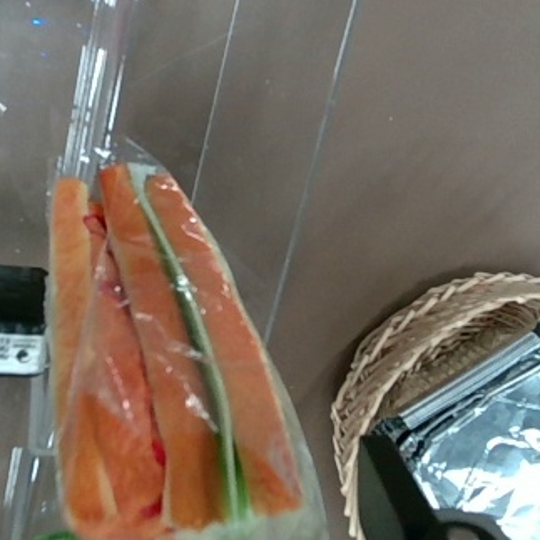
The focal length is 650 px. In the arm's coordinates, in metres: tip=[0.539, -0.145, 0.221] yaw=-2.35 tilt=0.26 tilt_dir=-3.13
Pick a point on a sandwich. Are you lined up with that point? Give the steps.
Sandwich: at (166, 371)
Going straight down, the gripper lands at: (179, 442)
Offset right in the picture: about -0.003 m
Offset up in the picture: about 0.017 m
Picture right, in the arm's axes = (cos(yaw), sin(yaw)) = (cos(-2.35), sin(-2.35)) = (-0.703, -0.711)
Picture up, in the arm's axes = (-sin(yaw), cos(yaw)) = (0.711, -0.703)
Move = offset right * picture right + offset up * picture up = -0.003 * (-0.703, -0.711) + 0.017 * (0.711, -0.703) = (0.014, -0.010) m
Target = tip + move = (0.539, -0.145) + (0.014, -0.010) = (0.553, -0.155) m
Distance to move = sqrt(0.014^2 + (-0.010)^2) = 0.017 m
Lined up (within 0.02 m)? 0.017 < 0.02, so yes
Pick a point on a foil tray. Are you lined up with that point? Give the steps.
Foil tray: at (539, 428)
Going straight down, the gripper lands at: (179, 442)
Offset right in the picture: about 0.254 m
Offset up in the picture: about -0.164 m (as if seen from straight overhead; perspective puts the point's pixel above the landing spot)
Picture right, in the arm's axes = (cos(yaw), sin(yaw)) = (cos(-2.35), sin(-2.35)) = (-0.703, -0.711)
Picture up, in the arm's axes = (-sin(yaw), cos(yaw)) = (0.711, -0.703)
Move = offset right * picture right + offset up * picture up = 0.254 * (-0.703, -0.711) + (-0.164) * (0.711, -0.703) = (-0.295, -0.065) m
Target = tip + move = (0.539, -0.145) + (-0.295, -0.065) = (0.244, -0.210) m
Distance to move = sqrt((-0.295)^2 + (-0.065)^2) = 0.302 m
Lined up (within 0.02 m)? 0.302 >= 0.02, so no
